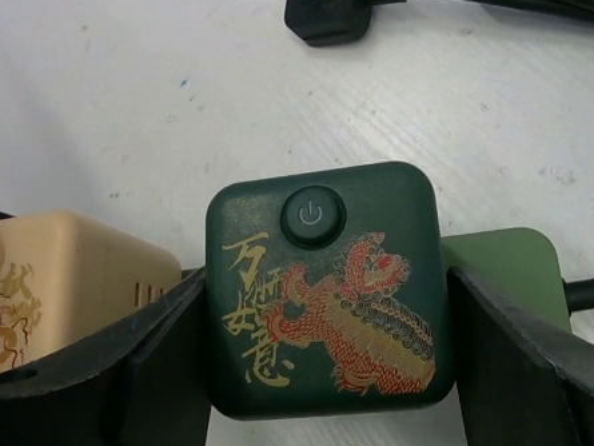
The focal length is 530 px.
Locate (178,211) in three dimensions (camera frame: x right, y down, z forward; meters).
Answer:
(-0.055, -0.005, 0.249)

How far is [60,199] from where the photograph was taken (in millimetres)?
276

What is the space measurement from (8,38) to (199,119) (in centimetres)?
14.8

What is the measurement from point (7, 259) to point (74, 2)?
209mm

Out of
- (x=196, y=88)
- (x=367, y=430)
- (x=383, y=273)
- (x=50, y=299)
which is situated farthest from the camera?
(x=196, y=88)

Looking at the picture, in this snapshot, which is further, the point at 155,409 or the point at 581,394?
the point at 155,409

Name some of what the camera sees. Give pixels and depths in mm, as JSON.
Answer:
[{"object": "dark green plug", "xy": [329, 289], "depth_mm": 115}, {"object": "loose black plug", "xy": [325, 6], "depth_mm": 221}]

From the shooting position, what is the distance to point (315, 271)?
0.384 ft

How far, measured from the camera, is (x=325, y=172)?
126 millimetres

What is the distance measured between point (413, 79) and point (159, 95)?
0.416ft

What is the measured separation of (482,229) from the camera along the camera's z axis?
0.647ft

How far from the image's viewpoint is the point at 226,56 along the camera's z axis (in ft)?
0.846

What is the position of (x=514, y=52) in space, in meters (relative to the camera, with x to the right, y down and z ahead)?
(0.089, -0.070, 0.206)

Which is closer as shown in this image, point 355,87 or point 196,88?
point 355,87

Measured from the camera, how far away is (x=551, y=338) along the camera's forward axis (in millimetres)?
89

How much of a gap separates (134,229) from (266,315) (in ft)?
0.514

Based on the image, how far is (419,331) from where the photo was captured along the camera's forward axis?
0.362 feet

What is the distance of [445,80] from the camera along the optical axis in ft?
0.704
